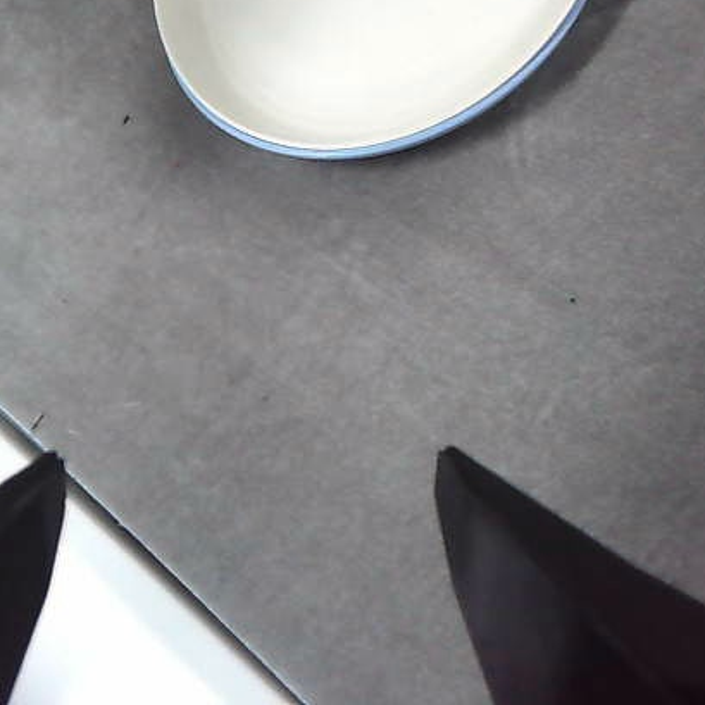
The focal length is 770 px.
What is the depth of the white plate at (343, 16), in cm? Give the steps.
True span ~ 18.5 cm
Edges: (157, 18), (573, 18)
Apparent span = 573 - 157 = 416 px
Depth = focal length * true span / apparent span = 770 * 18.5 / 416 = 34.2 cm
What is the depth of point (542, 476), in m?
0.282
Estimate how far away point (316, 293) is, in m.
0.335
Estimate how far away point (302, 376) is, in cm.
32.6
